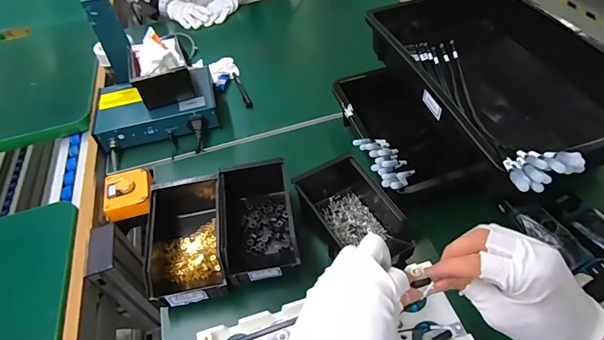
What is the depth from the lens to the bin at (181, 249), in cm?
54.9
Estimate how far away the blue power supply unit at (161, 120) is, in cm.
77.0
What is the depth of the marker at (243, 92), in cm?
84.3
